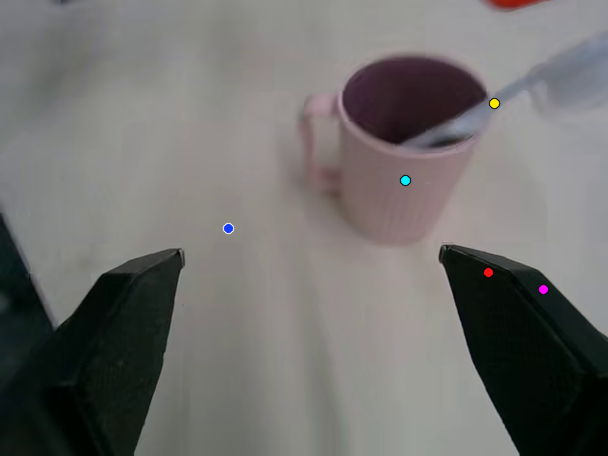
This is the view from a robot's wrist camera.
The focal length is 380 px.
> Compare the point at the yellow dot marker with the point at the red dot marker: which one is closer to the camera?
point at the red dot marker
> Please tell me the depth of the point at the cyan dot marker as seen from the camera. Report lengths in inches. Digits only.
8.3
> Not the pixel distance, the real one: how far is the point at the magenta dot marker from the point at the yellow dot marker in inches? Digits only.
6.1
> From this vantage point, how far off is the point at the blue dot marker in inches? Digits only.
11.2
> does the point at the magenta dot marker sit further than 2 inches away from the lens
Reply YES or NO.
YES
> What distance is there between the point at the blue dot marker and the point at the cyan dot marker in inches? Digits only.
5.4
